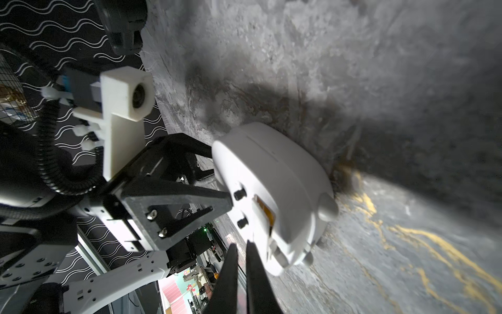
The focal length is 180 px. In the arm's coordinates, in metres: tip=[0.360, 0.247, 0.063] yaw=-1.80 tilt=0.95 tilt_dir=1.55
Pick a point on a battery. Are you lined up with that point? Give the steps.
Battery: at (265, 212)
Where the gripper would land, going straight down: (266, 237)
Gap right in the picture ~ -0.006 m
Gap up in the picture ~ 0.013 m
Picture right, in the arm's axes = (cos(yaw), sin(yaw)) = (cos(-1.80), sin(-1.80)) = (-0.227, -0.974)
Picture up, in the arm's axes = (-sin(yaw), cos(yaw)) = (0.974, -0.227)
Move = gap right * picture right + gap up * picture up = -0.006 * (-0.227, -0.974) + 0.013 * (0.974, -0.227) = (0.014, 0.003) m
Target = tip + move = (0.360, 0.247) + (0.014, 0.003) = (0.374, 0.250) m
Distance to move = sqrt(0.014**2 + 0.003**2) = 0.014 m
Lined up (within 0.02 m)? 0.014 < 0.02, so yes
